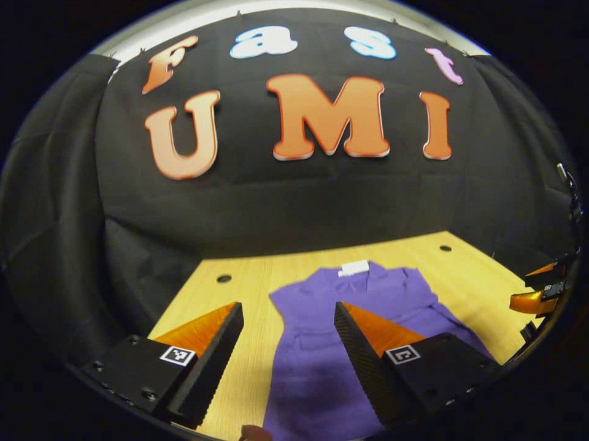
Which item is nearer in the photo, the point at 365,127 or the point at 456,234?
the point at 365,127

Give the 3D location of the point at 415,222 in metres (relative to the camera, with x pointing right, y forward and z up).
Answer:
(0.508, 0.712, -0.008)

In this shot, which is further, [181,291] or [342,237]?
[342,237]

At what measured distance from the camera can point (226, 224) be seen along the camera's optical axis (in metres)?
0.703

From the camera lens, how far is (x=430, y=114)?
45.0 centimetres

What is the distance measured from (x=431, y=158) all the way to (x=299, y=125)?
0.474 m

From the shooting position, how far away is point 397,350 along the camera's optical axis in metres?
0.065

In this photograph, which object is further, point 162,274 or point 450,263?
point 162,274

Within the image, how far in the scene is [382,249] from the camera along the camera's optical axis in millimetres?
738

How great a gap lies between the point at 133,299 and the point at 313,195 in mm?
1025

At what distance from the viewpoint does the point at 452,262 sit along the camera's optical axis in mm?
532

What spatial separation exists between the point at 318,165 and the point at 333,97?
0.260m

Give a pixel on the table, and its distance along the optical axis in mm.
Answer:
(257, 343), 363 mm

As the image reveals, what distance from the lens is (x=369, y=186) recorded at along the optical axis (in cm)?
63.2

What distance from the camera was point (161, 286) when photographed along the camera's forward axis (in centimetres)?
74.9

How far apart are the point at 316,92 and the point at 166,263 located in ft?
3.277

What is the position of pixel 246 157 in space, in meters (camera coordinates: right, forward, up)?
(-0.151, 0.586, 0.232)

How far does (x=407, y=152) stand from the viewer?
1.746 feet
